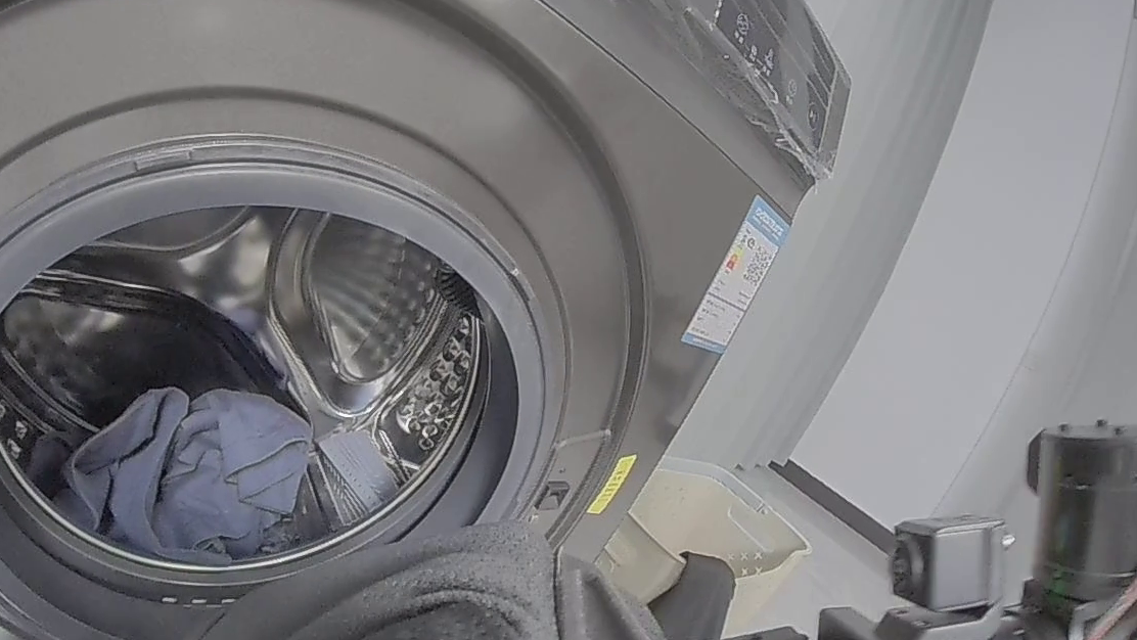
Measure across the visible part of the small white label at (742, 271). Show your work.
Real size ≈ 11.3 cm
Edges: (702, 348), (774, 210)
Apparent size = sqrt((774 - 702)^2 + (348 - 210)^2) = 156 px
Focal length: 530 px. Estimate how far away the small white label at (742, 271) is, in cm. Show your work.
Depth = focal length * real size / apparent size = 530 * 11.3 / 156 = 38.4 cm
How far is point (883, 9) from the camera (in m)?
1.374
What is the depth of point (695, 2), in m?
0.233
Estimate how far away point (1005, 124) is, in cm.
189.5
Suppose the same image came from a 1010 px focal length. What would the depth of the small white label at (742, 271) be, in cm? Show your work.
Depth = focal length * real size / apparent size = 1010 * 11.3 / 156 = 73.2 cm
